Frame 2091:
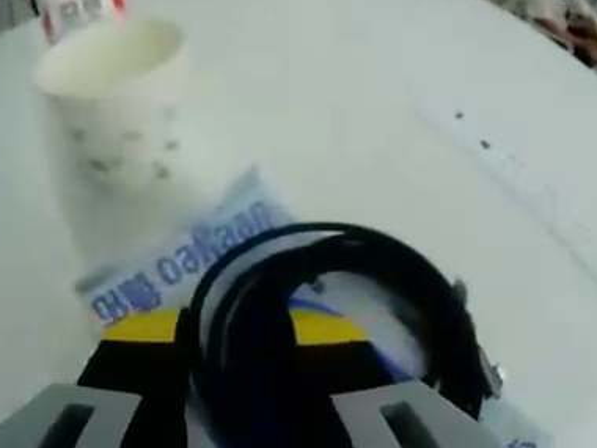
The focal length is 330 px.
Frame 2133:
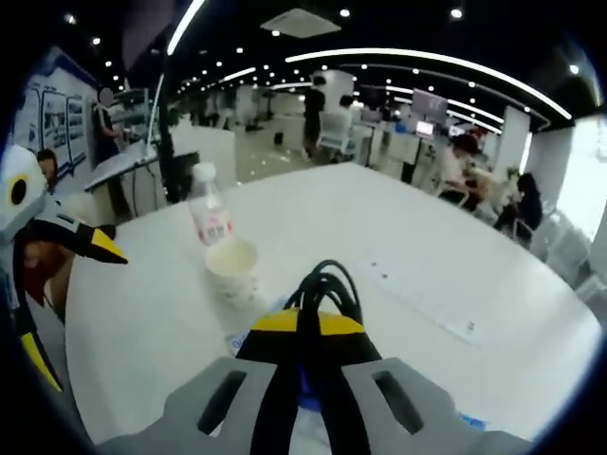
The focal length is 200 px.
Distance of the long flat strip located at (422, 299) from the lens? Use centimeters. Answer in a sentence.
The distance from the camera to the long flat strip located at (422, 299) is 28.8 centimetres.

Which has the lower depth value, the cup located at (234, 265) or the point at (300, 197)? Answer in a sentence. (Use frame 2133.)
Depth-wise, of the cup located at (234, 265) and the point at (300, 197), the nearer is the cup located at (234, 265).

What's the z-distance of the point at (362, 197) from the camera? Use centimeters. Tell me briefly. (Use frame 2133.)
The depth of the point at (362, 197) is 61.8 centimetres.

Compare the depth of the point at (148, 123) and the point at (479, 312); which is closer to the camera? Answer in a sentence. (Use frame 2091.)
Out of the point at (148, 123) and the point at (479, 312), closest to the camera is the point at (148, 123).

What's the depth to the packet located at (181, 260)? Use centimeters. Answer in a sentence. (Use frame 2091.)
The z-distance from the camera to the packet located at (181, 260) is 12.9 centimetres.

